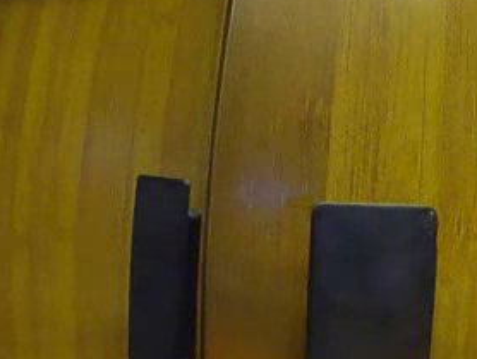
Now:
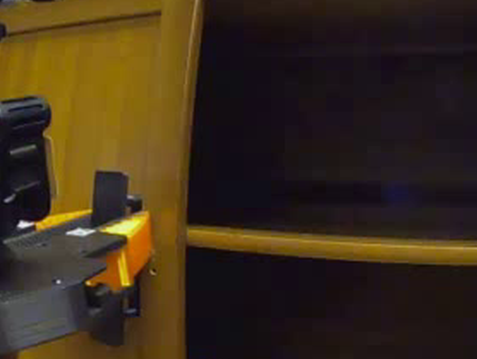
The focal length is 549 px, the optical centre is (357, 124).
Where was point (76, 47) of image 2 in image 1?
[102, 2]
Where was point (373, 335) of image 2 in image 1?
hidden
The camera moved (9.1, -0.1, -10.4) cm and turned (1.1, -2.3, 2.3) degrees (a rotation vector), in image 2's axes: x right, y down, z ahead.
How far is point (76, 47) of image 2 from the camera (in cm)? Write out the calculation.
Same point in image 1: (102, 2)
Lens distortion: too large to triangulate
Depth ≈ 43.7 cm
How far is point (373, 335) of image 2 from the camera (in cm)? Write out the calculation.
Same point in image 1: hidden, so can't triangulate
Depth ≈ 70.1 cm
